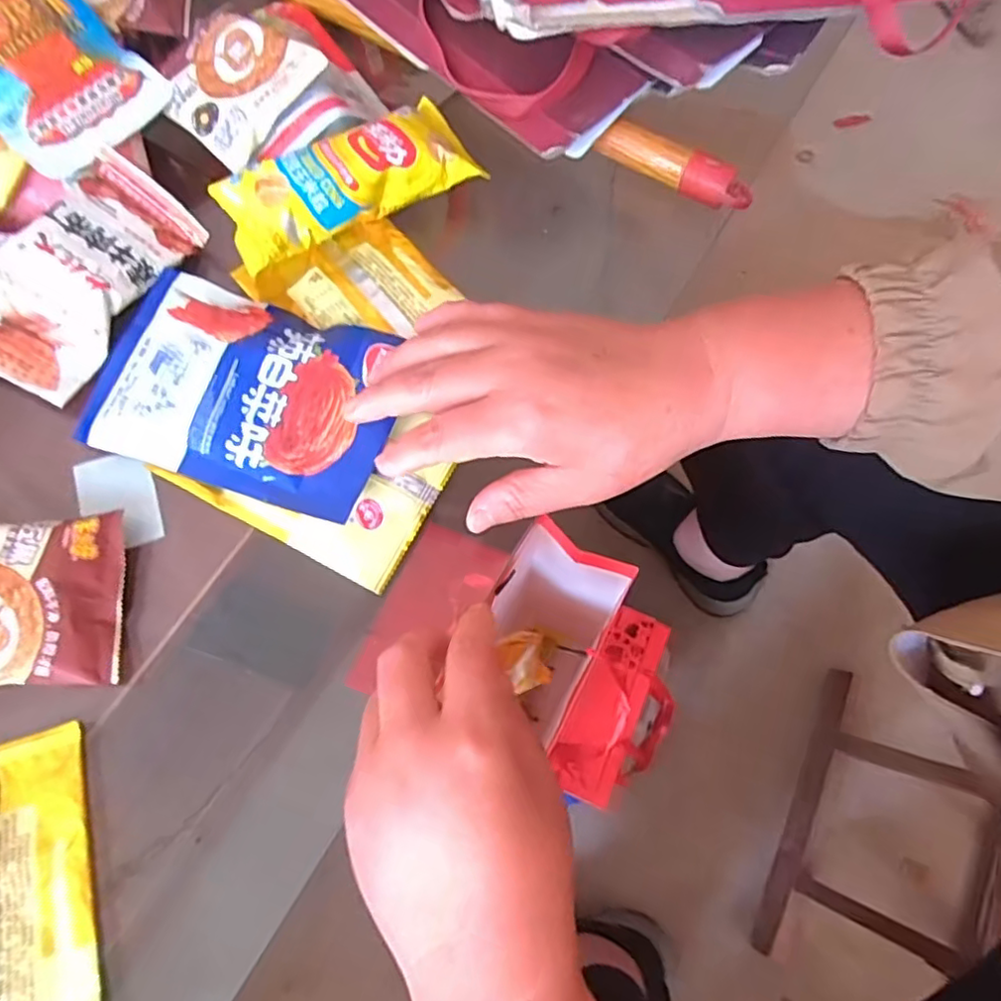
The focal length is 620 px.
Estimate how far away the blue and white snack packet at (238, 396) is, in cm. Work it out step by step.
Edges: (111, 353), (389, 437)
Physical size ≈ 16.5 cm
Size in pixels = sqrt((389 - 111)^2 + (437 - 353)^2) = 290 px
Distance from the camera = focal length * physical size / size in pixels = 620 * 16.5 / 290 = 35.3 cm
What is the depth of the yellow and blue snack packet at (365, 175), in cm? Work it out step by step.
Edges: (233, 237), (461, 141)
Physical size ≈ 15.3 cm
Size in pixels = sqrt((461 - 233)^2 + (237 - 141)^2) = 247 px
Distance from the camera = focal length * physical size / size in pixels = 620 * 15.3 / 247 = 38.4 cm
